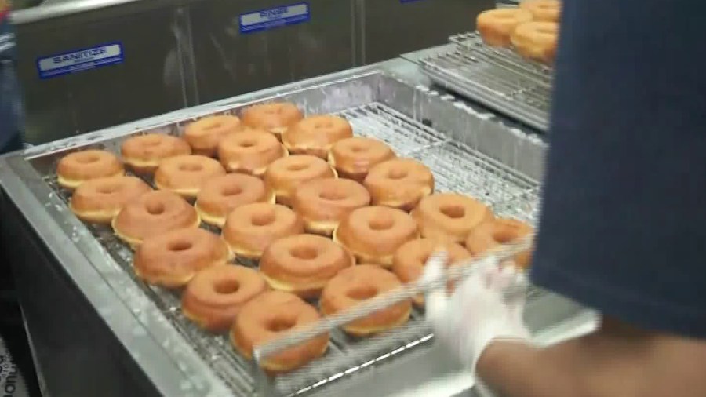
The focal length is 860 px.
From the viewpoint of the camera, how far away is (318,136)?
1.53 meters

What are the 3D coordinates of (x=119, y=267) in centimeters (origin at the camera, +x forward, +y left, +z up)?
(118, 32, -10)

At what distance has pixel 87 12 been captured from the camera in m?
1.79

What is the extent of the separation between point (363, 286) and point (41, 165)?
26.5 inches

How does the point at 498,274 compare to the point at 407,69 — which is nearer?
the point at 498,274

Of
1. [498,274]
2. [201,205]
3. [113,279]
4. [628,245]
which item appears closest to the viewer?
[628,245]

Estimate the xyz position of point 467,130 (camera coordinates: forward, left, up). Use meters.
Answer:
(1.53, -0.21, 0.12)

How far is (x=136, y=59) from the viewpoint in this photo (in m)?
1.90

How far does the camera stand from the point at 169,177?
1.40 m

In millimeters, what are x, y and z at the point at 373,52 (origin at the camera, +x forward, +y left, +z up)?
(2297, -54, 391)

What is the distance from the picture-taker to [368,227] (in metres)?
1.25

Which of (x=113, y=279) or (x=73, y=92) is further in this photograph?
(x=73, y=92)

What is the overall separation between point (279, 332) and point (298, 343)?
0.18m

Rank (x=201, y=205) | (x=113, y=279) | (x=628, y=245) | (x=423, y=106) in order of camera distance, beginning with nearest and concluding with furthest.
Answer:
(x=628, y=245) < (x=113, y=279) < (x=201, y=205) < (x=423, y=106)

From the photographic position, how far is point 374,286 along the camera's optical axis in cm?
111

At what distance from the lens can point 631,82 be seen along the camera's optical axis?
2.04ft

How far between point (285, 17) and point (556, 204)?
151 cm

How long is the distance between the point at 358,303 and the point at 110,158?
0.60m

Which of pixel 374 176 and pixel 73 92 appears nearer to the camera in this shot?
pixel 374 176

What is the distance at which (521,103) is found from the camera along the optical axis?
1494mm

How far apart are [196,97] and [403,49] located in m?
0.63

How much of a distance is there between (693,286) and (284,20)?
159 centimetres

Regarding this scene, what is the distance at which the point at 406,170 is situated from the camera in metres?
1.41
